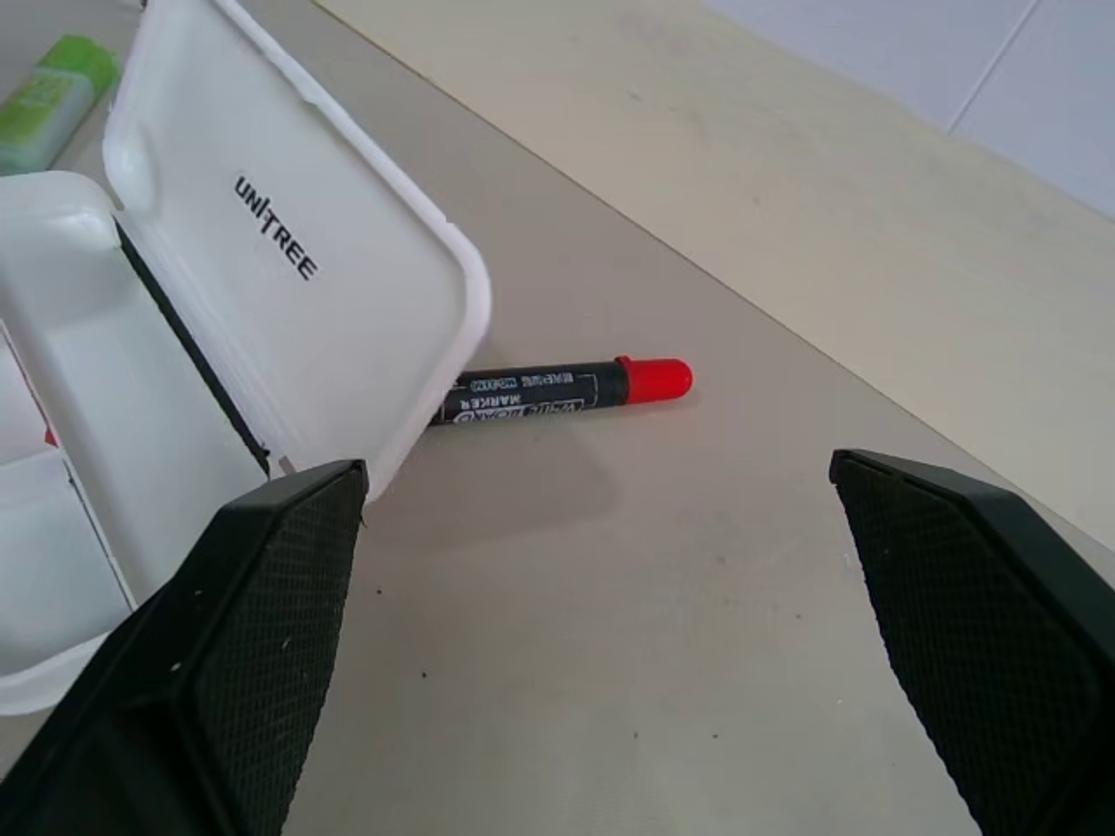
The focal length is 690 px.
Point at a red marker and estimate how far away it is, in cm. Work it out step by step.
Pixel: (561, 389)
Endpoints: (558, 367), (563, 412)
Apparent span = √((563 - 558)² + (412 - 367)²) = 45 px
Physical span ≈ 1.6 cm
Depth = focal length · physical span / apparent span = 690 · 1.6 / 45 = 24.5 cm
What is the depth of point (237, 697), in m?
0.063
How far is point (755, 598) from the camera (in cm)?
23.4
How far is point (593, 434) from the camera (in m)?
0.266
